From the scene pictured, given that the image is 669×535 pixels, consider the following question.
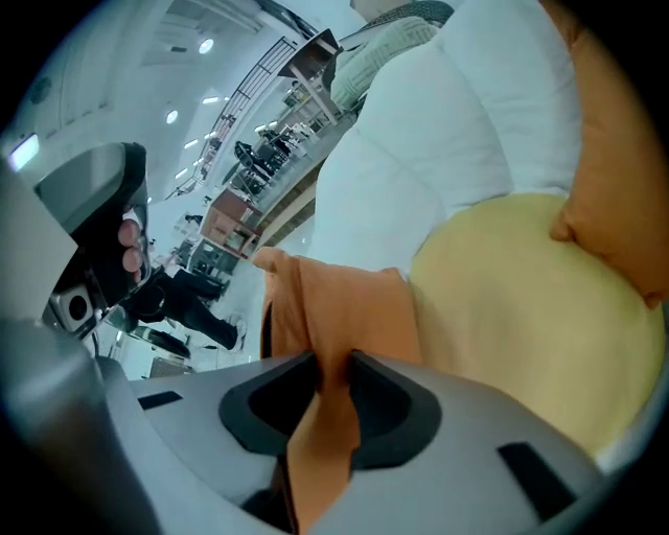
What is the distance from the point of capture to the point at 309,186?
1.280 metres

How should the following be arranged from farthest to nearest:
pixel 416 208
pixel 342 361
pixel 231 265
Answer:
pixel 231 265
pixel 416 208
pixel 342 361

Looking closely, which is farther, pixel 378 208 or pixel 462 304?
pixel 378 208

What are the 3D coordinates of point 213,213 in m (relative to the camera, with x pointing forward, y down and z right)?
(1.412, -0.649, -1.308)

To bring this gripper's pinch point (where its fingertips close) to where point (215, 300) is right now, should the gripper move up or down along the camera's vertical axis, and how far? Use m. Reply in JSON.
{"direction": "down", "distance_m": 0.421}

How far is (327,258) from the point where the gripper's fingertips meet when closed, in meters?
0.203

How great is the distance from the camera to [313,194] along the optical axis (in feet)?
3.740

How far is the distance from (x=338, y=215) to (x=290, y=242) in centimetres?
106.2

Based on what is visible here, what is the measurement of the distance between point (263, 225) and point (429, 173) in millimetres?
1751

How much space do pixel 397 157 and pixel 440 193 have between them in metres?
0.103

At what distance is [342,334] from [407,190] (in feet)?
0.851

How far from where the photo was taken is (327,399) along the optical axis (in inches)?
3.80

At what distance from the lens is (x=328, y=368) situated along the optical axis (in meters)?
0.098

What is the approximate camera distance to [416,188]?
0.237 metres

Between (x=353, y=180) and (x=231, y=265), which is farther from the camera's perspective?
(x=231, y=265)

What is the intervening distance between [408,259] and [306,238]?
0.978 metres

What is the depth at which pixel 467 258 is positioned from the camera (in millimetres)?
170

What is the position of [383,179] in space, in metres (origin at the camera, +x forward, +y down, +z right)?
(0.251, -0.169, 0.088)

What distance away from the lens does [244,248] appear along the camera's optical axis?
2.024 m

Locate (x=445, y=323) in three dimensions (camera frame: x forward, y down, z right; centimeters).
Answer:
(15.8, 5.9, 13.2)

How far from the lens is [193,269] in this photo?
89.68 inches

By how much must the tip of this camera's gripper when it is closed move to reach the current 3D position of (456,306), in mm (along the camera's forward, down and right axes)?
(51, -13, 152)

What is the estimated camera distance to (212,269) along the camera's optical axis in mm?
2514

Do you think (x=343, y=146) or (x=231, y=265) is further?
(x=231, y=265)

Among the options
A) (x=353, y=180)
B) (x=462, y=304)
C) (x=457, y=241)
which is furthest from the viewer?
(x=353, y=180)

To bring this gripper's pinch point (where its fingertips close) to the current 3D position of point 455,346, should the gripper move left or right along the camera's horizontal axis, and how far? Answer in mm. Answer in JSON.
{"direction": "right", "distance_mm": 143}

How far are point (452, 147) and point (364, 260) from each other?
246 millimetres
